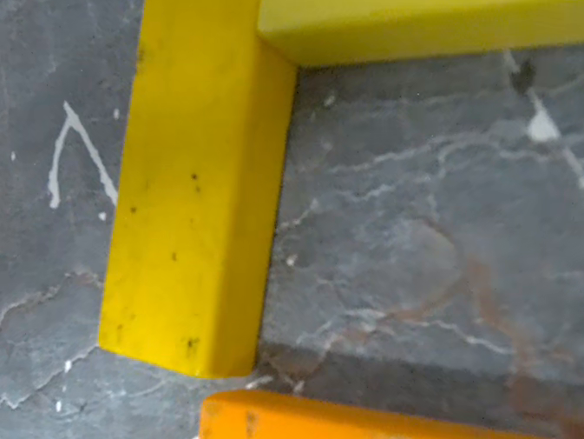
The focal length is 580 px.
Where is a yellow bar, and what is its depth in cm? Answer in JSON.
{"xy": [212, 80], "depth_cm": 9.8}
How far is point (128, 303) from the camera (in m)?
0.107
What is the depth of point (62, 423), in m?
0.141
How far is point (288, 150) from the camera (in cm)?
10.7
